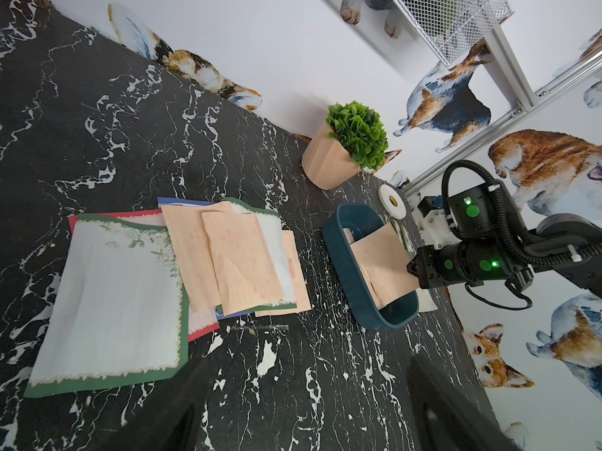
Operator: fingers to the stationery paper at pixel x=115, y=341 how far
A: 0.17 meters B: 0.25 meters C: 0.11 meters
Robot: B
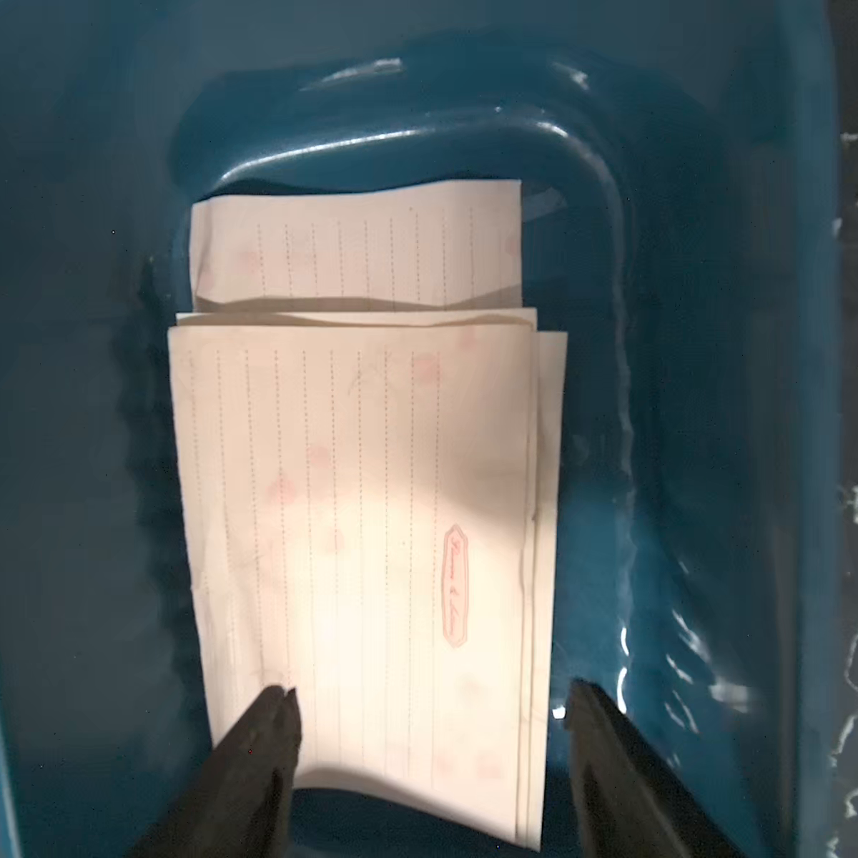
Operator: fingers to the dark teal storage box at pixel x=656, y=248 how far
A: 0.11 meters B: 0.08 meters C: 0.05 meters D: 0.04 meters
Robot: A
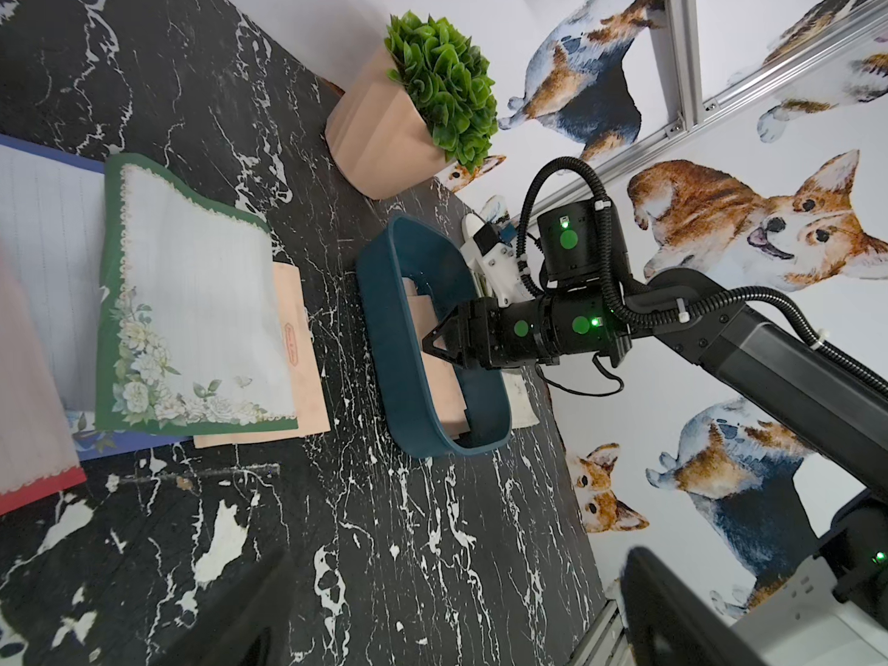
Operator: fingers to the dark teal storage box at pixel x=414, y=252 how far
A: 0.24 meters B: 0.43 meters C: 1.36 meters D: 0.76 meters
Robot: B
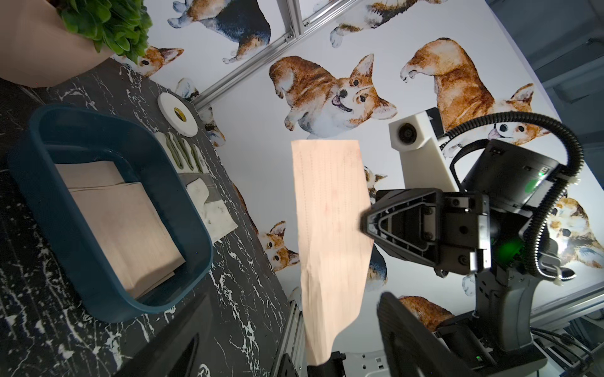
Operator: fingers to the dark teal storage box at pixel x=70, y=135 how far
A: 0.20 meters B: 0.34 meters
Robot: B
